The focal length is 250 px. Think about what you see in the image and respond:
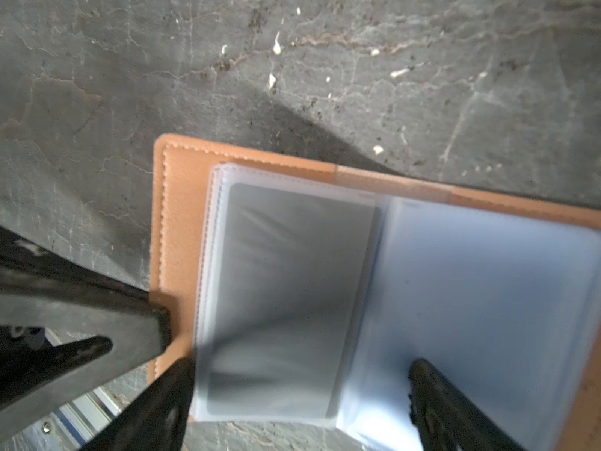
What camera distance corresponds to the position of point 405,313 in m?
0.092

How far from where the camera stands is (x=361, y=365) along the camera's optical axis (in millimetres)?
99

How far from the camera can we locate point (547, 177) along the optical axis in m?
0.079

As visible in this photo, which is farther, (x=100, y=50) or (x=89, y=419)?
(x=89, y=419)

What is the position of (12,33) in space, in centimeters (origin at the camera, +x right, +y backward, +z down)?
(-21.1, -18.7, -13.3)

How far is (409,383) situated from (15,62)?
1.042ft

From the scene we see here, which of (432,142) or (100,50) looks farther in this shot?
(100,50)

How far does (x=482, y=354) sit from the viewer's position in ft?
0.280

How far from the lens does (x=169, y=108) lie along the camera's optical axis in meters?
0.136

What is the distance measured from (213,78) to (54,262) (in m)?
0.096

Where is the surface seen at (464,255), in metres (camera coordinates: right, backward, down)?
(0.055, -0.083, 0.009)

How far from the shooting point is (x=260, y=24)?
110 mm

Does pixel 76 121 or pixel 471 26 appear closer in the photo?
pixel 471 26

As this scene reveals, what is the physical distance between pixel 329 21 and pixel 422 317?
0.111 metres

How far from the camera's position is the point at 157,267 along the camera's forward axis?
0.284 ft

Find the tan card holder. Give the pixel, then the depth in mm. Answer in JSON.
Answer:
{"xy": [176, 218], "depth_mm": 84}

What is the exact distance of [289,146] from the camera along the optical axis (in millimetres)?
112

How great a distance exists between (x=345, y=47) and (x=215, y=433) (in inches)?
7.89
